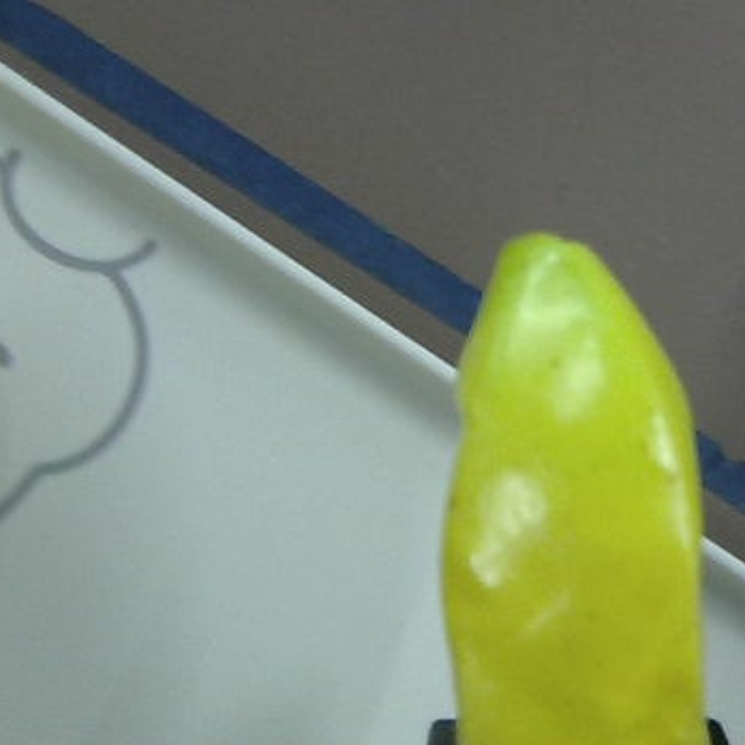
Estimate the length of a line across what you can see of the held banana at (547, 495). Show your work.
Physical size ≈ 3.5 cm
Opposite edges: (449, 499), (699, 491)
Size in pixels = √((699 - 449)² + (499 - 491)²) = 250 px
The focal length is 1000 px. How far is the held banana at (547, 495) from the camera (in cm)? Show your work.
Distance from the camera = focal length · physical size / size in pixels = 1000 · 3.5 / 250 = 14.0 cm
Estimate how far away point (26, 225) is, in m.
0.19
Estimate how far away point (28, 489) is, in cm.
18.4
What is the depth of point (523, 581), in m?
0.13
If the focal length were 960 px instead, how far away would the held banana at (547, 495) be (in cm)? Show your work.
Distance from the camera = focal length · physical size / size in pixels = 960 · 3.5 / 250 = 13.4 cm
